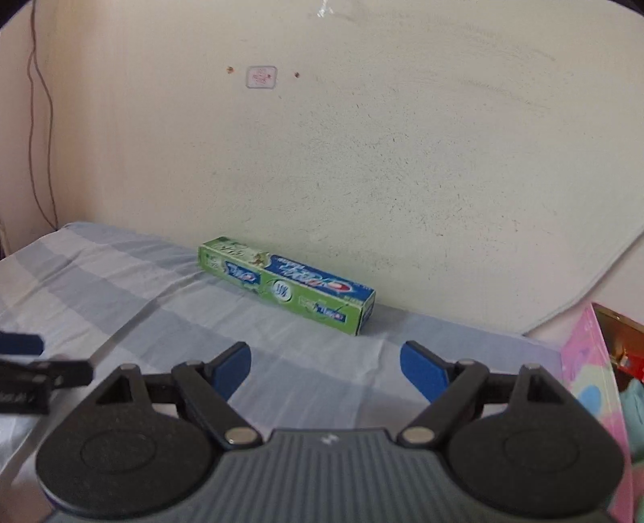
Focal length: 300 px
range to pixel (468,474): 0.042 metres
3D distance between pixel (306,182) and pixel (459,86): 0.171 metres
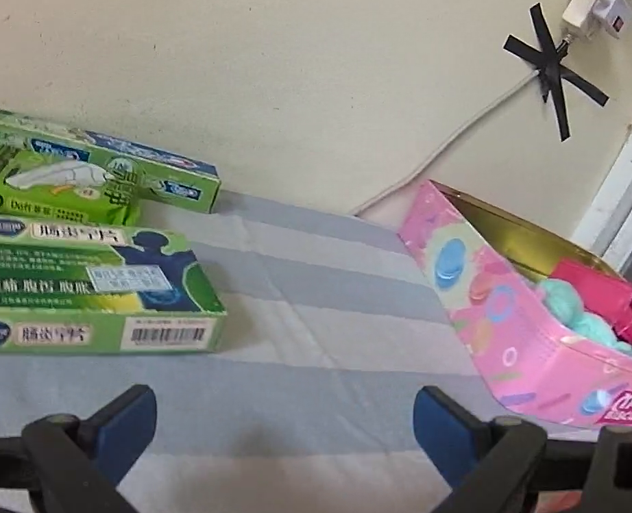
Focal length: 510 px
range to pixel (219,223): 0.394 metres
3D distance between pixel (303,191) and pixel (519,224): 0.276 metres
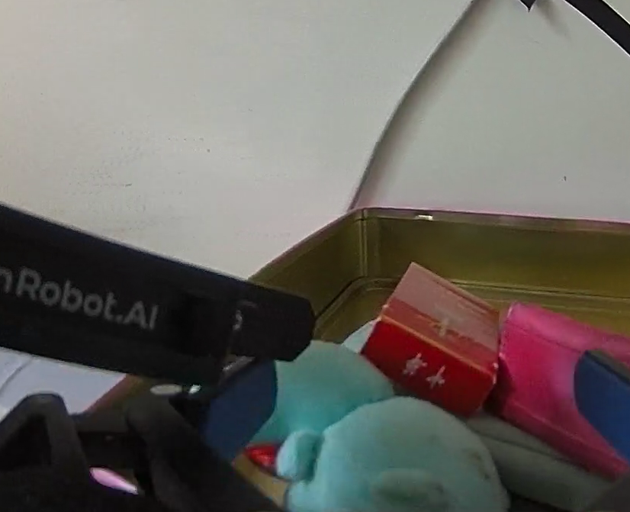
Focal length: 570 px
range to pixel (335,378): 0.199 metres
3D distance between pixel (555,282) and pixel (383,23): 0.220 metres
